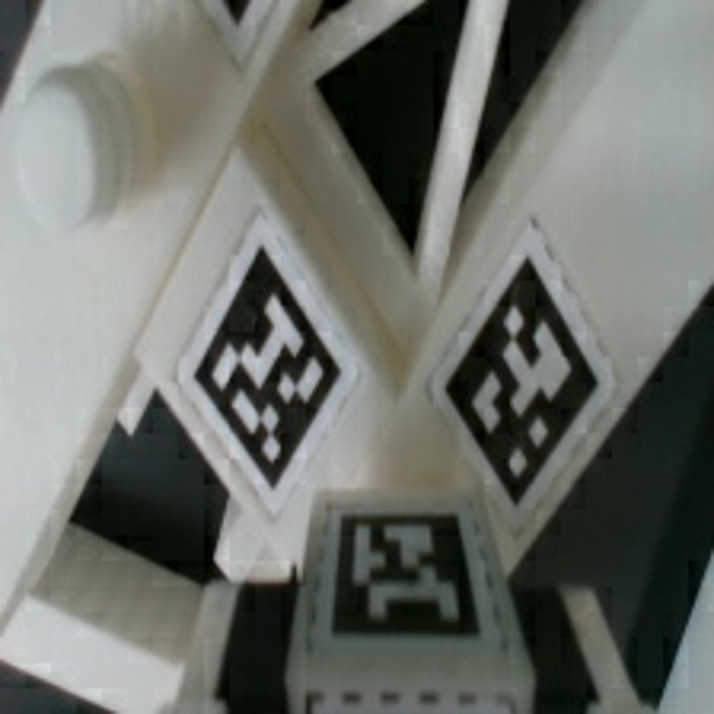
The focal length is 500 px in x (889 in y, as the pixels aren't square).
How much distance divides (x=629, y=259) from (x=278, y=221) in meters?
0.064

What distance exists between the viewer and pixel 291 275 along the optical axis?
0.094 metres

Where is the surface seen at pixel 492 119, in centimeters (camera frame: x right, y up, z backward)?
(4.6, 4.6, -17.9)

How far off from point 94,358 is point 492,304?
0.249 feet

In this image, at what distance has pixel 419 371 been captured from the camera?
97 mm

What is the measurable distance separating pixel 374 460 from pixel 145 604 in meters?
0.138

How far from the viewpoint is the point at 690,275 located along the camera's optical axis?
0.091 meters

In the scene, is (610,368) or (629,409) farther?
(629,409)

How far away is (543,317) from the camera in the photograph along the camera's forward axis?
0.308ft

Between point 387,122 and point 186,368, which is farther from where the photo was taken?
point 387,122

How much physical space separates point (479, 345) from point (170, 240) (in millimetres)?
58

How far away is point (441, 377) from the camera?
97 mm

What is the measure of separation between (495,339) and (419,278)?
17mm

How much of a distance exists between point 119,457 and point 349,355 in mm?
148

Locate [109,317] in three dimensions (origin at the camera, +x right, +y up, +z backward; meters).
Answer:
(-0.047, 0.004, -0.095)

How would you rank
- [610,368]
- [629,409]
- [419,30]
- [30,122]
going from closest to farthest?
[30,122], [610,368], [419,30], [629,409]

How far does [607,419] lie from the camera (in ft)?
0.317

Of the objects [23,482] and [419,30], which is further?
[419,30]

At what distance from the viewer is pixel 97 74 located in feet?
0.261

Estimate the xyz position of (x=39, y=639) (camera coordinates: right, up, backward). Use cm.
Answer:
(-12.0, -6.0, -18.7)

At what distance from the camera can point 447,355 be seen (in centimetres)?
9.6

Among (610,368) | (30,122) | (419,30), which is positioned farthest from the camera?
(419,30)

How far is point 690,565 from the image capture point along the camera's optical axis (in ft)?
0.690
